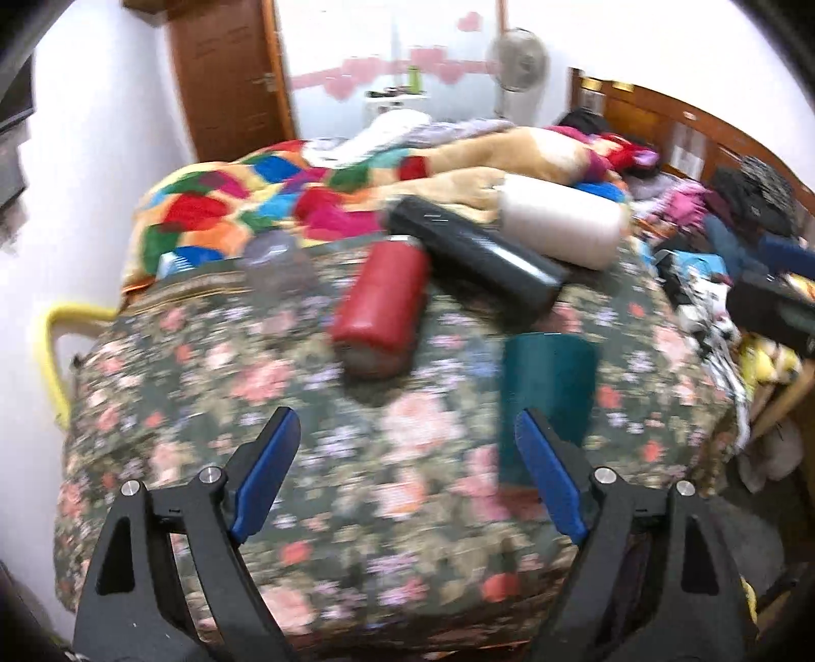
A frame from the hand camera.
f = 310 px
Tell me how far into the scene the floral cloth at pixel (391,536) sits, measured from the camera.
It's about 6.4 inches away.
will need to grip the red flask at pixel (375,323), how wide is it
Somewhere near 2.3 inches.
